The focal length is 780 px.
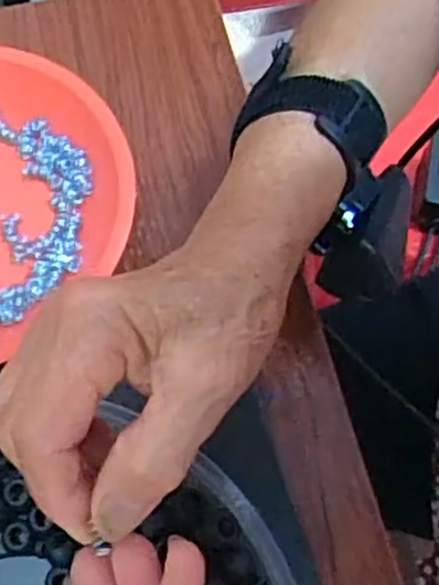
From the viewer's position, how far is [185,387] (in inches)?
9.45

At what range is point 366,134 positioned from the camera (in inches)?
12.76

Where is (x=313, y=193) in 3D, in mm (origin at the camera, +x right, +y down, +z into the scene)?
(36, -38, 302)

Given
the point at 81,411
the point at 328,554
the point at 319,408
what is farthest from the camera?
the point at 319,408

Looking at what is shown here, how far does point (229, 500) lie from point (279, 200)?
127 mm

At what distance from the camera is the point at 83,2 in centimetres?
48.2

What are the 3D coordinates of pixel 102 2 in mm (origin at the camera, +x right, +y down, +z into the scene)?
(-74, -180, 484)

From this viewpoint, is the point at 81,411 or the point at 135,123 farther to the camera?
the point at 135,123

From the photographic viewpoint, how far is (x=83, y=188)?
1.371 ft

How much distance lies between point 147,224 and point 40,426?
20.9 centimetres

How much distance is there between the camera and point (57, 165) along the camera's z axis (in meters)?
0.425

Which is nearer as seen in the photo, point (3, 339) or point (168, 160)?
point (3, 339)

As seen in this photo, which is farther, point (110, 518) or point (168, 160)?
point (168, 160)

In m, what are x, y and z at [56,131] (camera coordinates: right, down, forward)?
(-0.091, -0.089, 0.428)

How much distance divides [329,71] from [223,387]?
0.159 meters

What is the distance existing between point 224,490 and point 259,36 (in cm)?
93.9

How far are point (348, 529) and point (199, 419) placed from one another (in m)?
0.157

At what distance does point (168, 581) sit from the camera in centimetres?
26.4

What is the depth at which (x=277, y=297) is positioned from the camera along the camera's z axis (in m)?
0.274

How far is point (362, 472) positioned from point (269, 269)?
0.151 meters

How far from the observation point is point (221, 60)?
47.4 centimetres

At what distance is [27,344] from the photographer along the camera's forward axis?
0.272 m

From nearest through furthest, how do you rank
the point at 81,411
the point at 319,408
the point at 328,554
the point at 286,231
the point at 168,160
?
the point at 81,411
the point at 286,231
the point at 328,554
the point at 319,408
the point at 168,160
